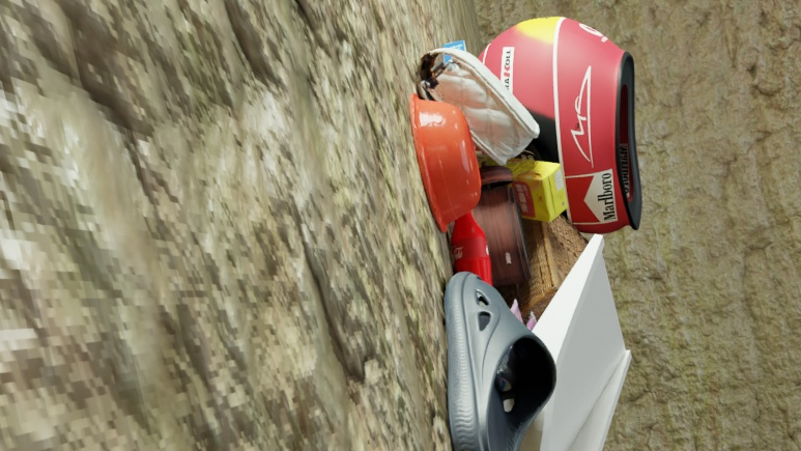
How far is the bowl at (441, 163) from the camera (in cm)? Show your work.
Endpoints: (414, 94), (445, 232)
True size ≈ 13.1 cm
Size in the image = sqrt((445 - 414)^2 + (232 - 94)^2) = 141 px
Focal length ≈ 950 px
Depth = focal length * true size / size in the image = 950 * 13.1 / 141 = 88.3 cm
